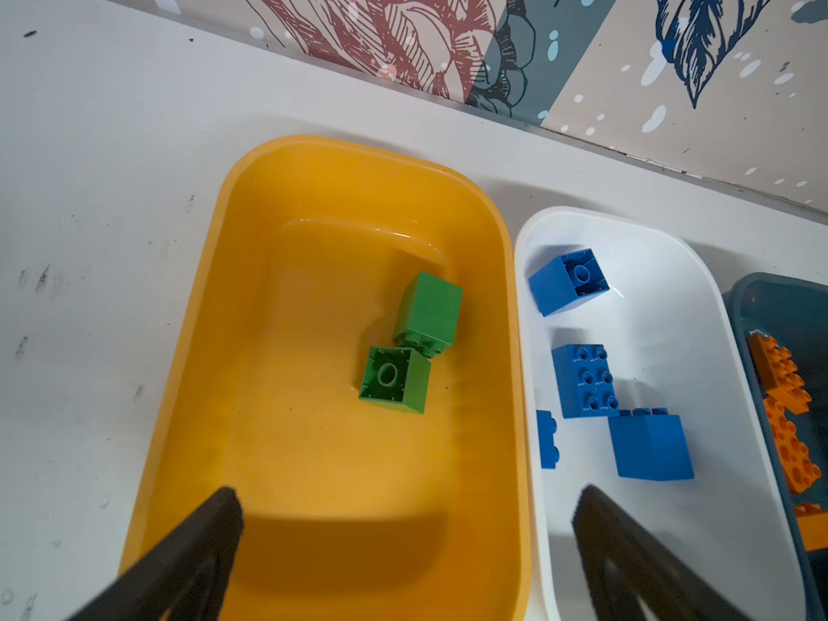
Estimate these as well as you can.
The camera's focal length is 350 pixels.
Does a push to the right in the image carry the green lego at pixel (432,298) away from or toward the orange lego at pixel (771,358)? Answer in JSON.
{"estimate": "toward"}

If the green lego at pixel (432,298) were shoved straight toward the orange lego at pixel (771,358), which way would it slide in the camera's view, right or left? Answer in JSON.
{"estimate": "right"}

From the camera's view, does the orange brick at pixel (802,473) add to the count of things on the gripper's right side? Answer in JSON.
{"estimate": "yes"}

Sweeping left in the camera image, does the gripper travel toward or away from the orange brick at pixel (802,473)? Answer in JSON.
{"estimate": "away from"}

